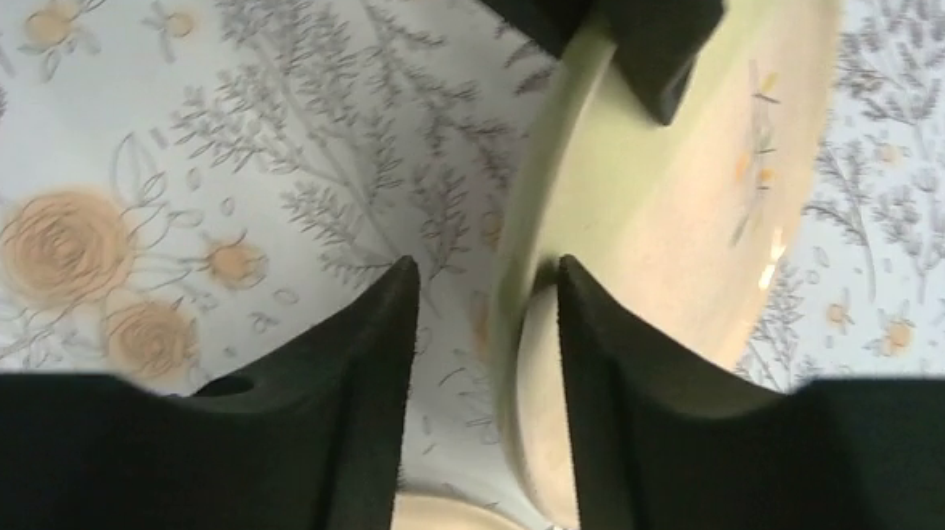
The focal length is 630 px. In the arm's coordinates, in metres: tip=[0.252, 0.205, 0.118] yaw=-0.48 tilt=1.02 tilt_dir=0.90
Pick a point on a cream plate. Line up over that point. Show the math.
Cream plate: at (679, 214)
Going straight down, the gripper lands at: (486, 269)
Gap right in the image ~ 0.061 m
Gap up in the image ~ 0.015 m
Image right, in the arm's axes = (cos(yaw), sin(yaw)) = (cos(-0.48), sin(-0.48)) = (0.887, -0.462)
Image up, in the arm's axes = (-sin(yaw), cos(yaw)) = (0.462, 0.887)
Move = gap right * image right + gap up * image up = 0.061 * (0.887, -0.462) + 0.015 * (0.462, 0.887) = (0.061, -0.015) m
Goal = tip + move = (0.252, 0.205) + (0.061, -0.015) = (0.313, 0.190) m
Length of the move = sqrt(0.061**2 + (-0.015)**2) = 0.063 m
Already lined up (within 0.02 m)? 0.063 >= 0.02, so no
